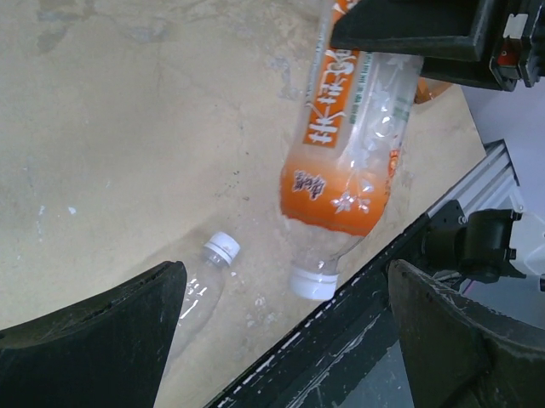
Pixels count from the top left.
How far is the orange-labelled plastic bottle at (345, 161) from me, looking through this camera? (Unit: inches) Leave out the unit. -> 7.4
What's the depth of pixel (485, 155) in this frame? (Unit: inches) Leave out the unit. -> 25.5
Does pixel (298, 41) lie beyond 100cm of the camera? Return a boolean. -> False
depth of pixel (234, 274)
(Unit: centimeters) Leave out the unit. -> 40.2
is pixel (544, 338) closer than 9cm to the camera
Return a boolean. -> True
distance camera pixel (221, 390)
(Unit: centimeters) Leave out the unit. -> 38.5
